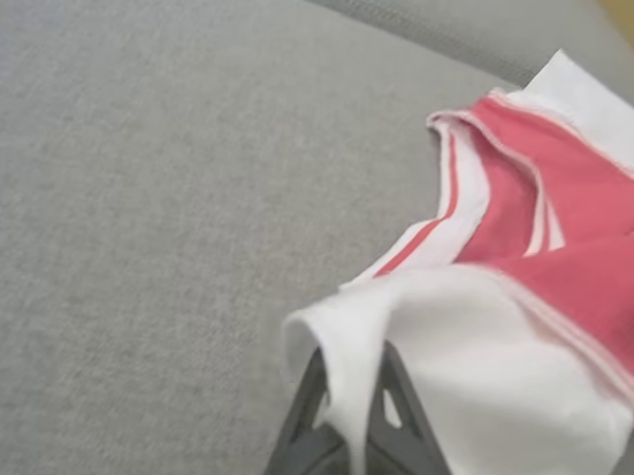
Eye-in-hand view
Check whether the point at (494, 197) lies at a greater depth than the point at (116, 277).
Answer: yes
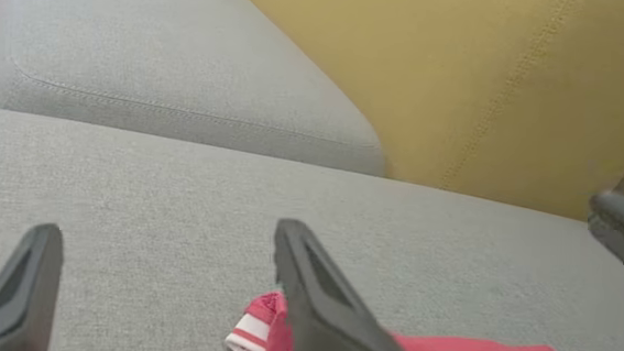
Check whether the point at (510, 22) lies at a greater depth than the point at (148, 332).
Answer: yes
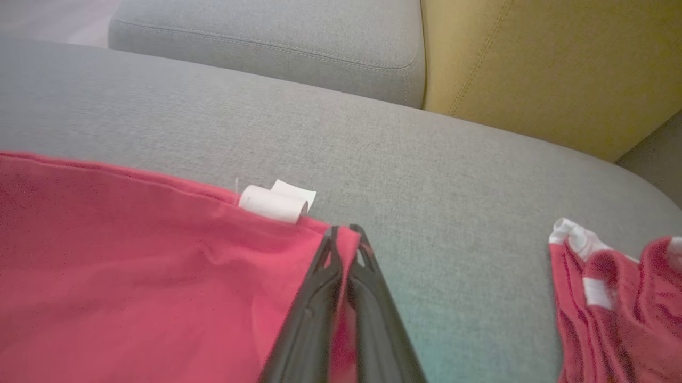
Check whether the point at (630, 49) lies at a greater depth than the garment at (132, 255).
Answer: yes
